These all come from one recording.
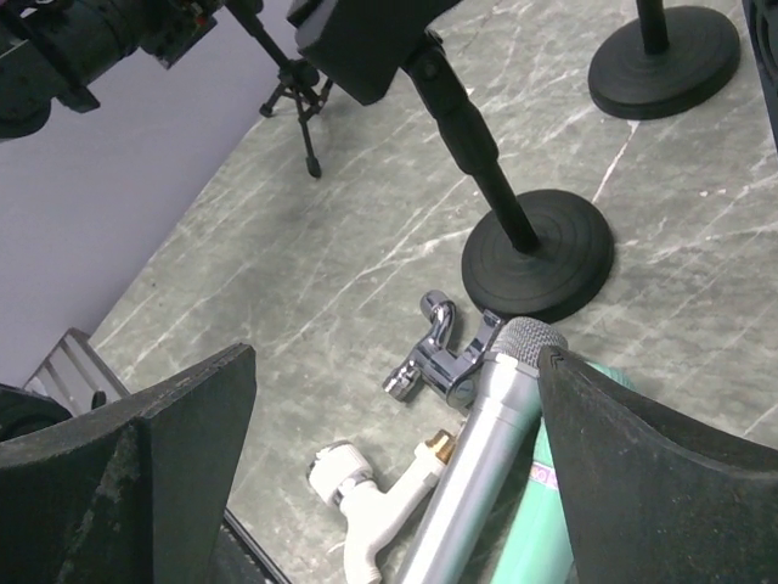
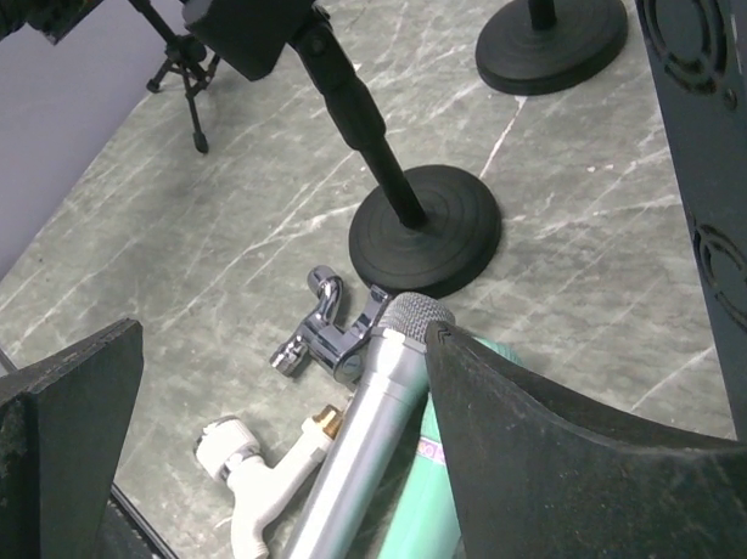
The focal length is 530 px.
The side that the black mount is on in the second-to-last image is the right.
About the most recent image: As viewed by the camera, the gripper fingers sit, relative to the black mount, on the left.
